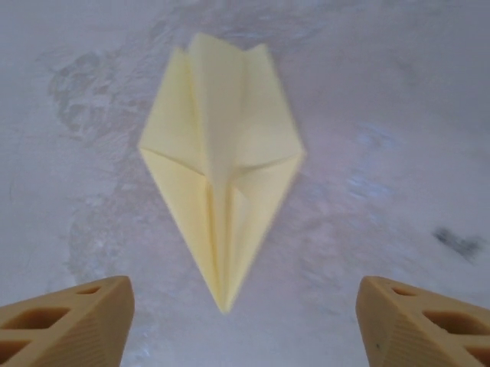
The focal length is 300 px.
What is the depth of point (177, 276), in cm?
23.6
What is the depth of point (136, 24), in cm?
27.3
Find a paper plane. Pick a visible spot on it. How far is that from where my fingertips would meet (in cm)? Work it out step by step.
Where the fingertips would meet: pixel (245, 290), depth ≈ 9.4 cm
Paper plane: pixel (222, 168), depth ≈ 23.0 cm
Ahead = object depth − fingertip depth = 23.0 − 9.4 = 13.6 cm
Right of the fingertips ≈ -1.7 cm
Down from the fingertips ≈ -4.4 cm
Total distance = √(ahead² + right² + down²) = √(13.6² + (-1.7)² + (-4.4)²) = 14.4 cm
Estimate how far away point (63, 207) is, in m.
0.258
